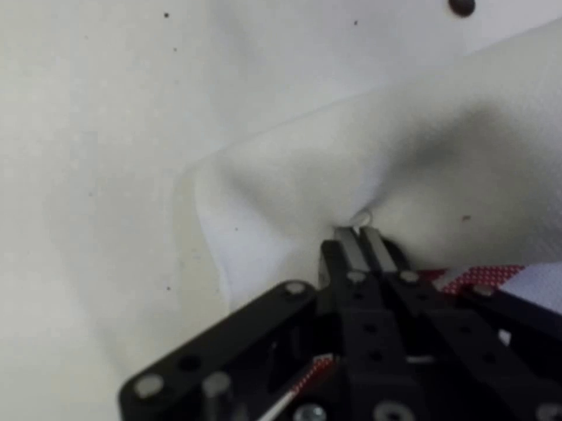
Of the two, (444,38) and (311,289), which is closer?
(311,289)

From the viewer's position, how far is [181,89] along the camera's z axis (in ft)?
0.584

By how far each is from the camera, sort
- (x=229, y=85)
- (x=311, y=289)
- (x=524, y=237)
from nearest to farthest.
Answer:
(x=311, y=289) → (x=524, y=237) → (x=229, y=85)

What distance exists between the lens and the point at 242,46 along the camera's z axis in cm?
17.4

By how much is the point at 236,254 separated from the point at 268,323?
7.2 centimetres

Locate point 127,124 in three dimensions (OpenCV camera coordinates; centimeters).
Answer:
(-6.5, -3.7, 18.1)

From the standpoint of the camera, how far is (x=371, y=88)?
171 millimetres

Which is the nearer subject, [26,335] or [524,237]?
[524,237]

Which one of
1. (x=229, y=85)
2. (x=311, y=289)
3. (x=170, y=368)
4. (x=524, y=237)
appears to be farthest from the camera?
(x=229, y=85)

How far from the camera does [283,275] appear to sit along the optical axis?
17.7 cm

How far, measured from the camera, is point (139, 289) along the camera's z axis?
18.5 cm

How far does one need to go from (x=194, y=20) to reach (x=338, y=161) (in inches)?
3.34

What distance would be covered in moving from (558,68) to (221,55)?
0.389 feet

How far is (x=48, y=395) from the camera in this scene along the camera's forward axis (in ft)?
0.632

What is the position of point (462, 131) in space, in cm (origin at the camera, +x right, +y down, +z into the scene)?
(6.0, -2.6, 14.3)

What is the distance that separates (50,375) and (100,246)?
0.064 m

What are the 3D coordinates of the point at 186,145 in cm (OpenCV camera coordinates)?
(-4.0, -2.7, 17.9)

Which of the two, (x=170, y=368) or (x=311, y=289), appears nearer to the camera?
(x=170, y=368)

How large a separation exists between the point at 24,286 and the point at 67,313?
2.3 cm

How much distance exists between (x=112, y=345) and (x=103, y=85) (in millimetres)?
112

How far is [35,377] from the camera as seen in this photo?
0.632ft

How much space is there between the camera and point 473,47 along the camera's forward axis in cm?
16.6

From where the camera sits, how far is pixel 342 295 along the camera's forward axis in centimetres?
12.0
